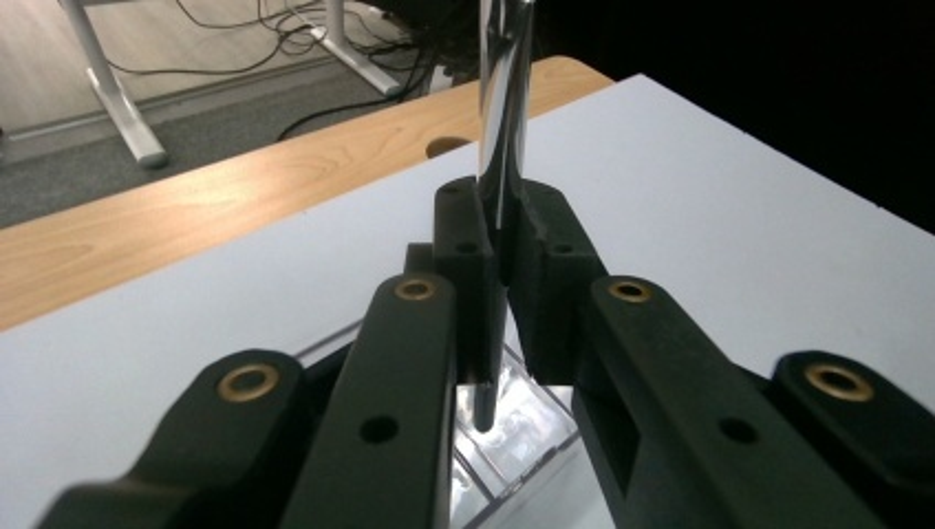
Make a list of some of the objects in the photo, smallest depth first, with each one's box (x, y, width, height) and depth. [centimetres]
- white table leg: [60, 0, 108, 168]; 122.6 cm
- white table leg: [311, 0, 90, 97]; 172.9 cm

